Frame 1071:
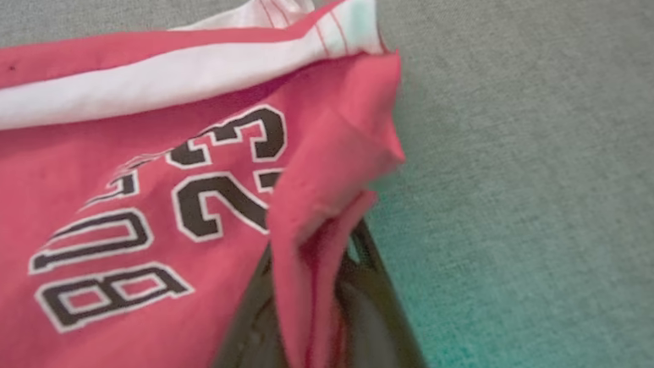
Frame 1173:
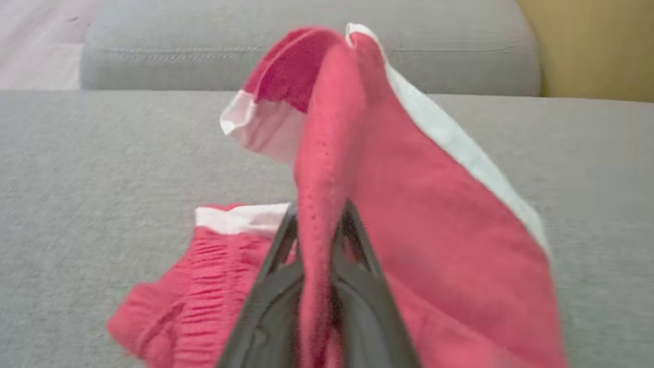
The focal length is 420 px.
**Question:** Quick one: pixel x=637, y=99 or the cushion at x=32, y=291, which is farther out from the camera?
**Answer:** pixel x=637, y=99

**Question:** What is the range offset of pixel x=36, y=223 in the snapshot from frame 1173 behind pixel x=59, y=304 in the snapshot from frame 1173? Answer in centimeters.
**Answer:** 3.4

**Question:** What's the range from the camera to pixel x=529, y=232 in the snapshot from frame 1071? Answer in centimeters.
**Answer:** 12.2

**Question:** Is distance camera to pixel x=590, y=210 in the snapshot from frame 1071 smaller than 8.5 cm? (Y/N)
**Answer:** N

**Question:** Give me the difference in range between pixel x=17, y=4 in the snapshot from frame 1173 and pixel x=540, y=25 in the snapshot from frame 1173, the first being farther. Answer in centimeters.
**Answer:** 75.8

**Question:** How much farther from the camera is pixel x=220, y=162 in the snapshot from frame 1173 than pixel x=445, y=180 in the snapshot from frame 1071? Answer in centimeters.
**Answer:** 13.5

